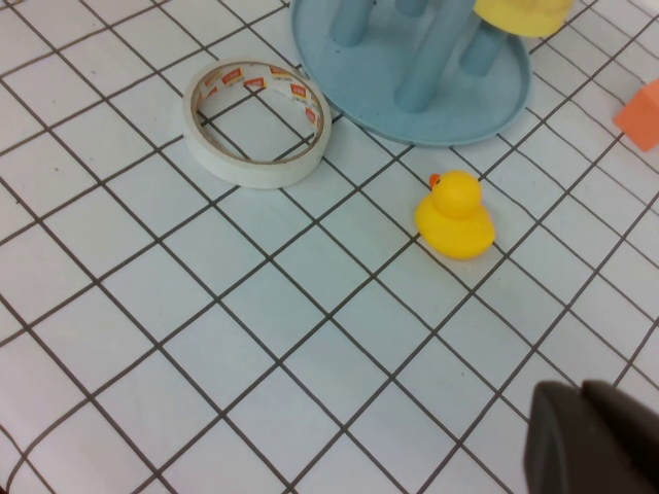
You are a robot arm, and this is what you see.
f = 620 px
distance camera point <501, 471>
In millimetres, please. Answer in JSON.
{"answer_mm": 323}
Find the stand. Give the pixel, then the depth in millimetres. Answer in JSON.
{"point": [452, 117], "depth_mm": 435}
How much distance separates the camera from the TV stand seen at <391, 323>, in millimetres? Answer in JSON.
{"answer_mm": null}
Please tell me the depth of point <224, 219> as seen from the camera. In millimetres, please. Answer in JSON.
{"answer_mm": 359}
